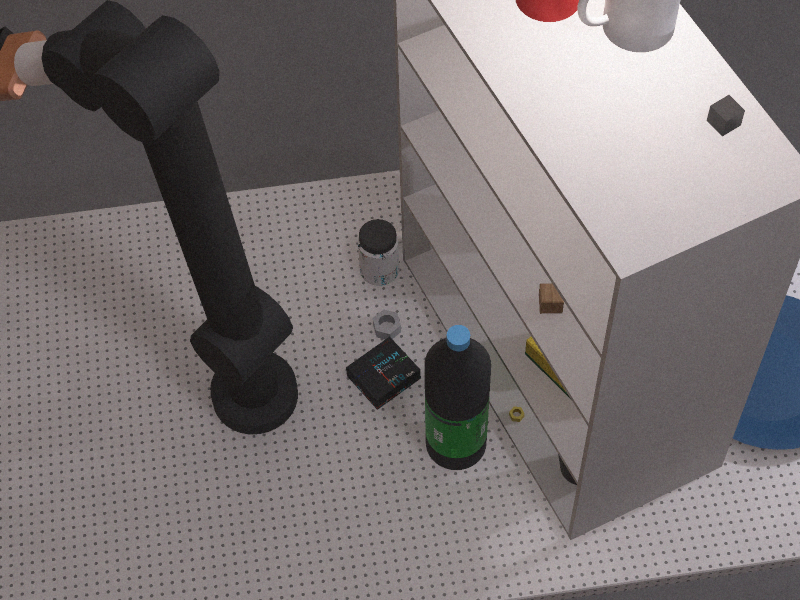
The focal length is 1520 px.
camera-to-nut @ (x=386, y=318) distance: 7.5 ft.
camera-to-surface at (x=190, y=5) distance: 12.2 ft.
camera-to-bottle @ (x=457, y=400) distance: 6.5 ft.
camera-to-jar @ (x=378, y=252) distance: 7.4 ft.
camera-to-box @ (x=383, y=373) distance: 7.3 ft.
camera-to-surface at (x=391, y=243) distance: 7.4 ft.
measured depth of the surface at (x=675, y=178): 5.2 ft.
